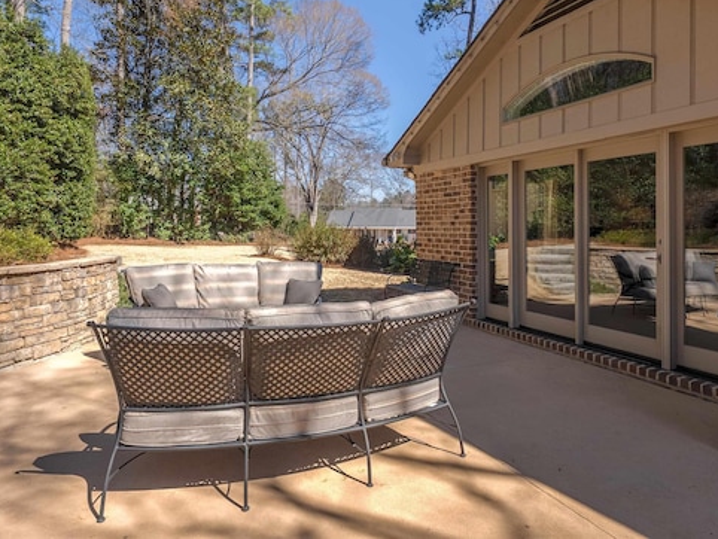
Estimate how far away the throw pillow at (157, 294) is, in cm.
480.5
